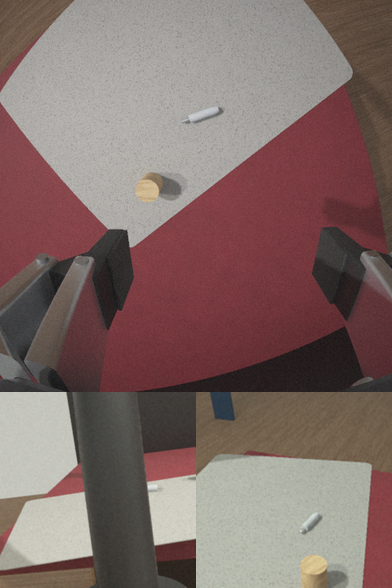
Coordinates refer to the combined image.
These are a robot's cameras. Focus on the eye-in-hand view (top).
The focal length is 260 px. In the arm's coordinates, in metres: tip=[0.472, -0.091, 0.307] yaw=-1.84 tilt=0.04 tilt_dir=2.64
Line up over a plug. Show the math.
Plug: at (201, 114)
Spot straight below the gripper: (210, 146)
Error right in the picture ≈ -0.012 m
Error up in the picture ≈ 0.044 m
Picture right, in the arm's axes = (cos(yaw), sin(yaw)) = (cos(-1.84), sin(-1.84)) = (-0.266, -0.964)
Picture up, in the arm's axes = (-sin(yaw), cos(yaw)) = (0.964, -0.266)
Move = error right × picture right + error up × picture up = -0.012 × (-0.266, -0.964) + 0.044 × (0.964, -0.266) = (0.046, 0.000) m
Target = tip + move = (0.472, -0.091) + (0.046, 0.000) = (0.518, -0.091) m
Distance to move = √(0.046² + 0.000²) = 0.046 m
Lined up to begin with (within 0.02 m)? 0.046 ≥ 0.02, so no
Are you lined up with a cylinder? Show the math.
Cylinder: at (149, 187)
Spot straight below the gripper: (210, 146)
Error right in the picture ≈ -0.081 m
Error up in the picture ≈ -0.047 m
Picture right, in the arm's axes = (cos(yaw), sin(yaw)) = (cos(-1.84), sin(-1.84)) = (-0.266, -0.964)
Picture up, in the arm's axes = (-sin(yaw), cos(yaw)) = (0.964, -0.266)
Move = error right × picture right + error up × picture up = -0.081 × (-0.266, -0.964) + (-0.047) × (0.964, -0.266) = (-0.024, 0.091) m
Target = tip + move = (0.472, -0.091) + (-0.024, 0.091) = (0.448, 0.000) m
Distance to move = √((-0.024)² + 0.091²) = 0.094 m
Lined up (within 0.02 m)? 0.094 ≥ 0.02, so no
